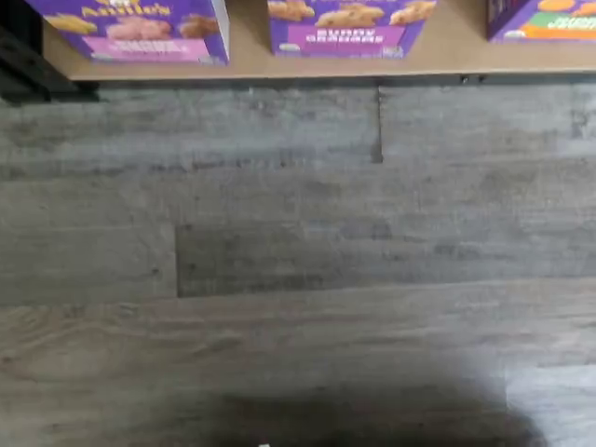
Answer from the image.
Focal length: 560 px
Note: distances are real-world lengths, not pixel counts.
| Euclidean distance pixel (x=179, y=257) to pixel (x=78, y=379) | 17 cm |
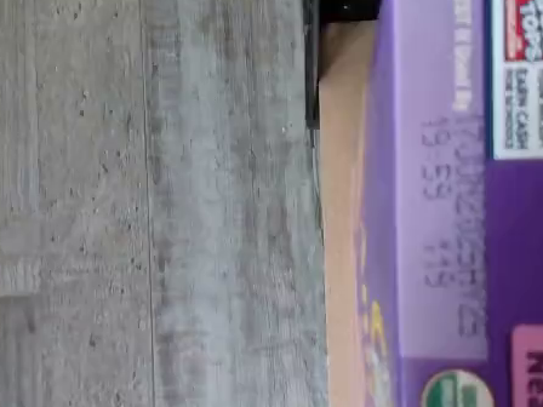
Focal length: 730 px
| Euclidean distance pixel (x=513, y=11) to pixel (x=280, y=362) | 29 cm |
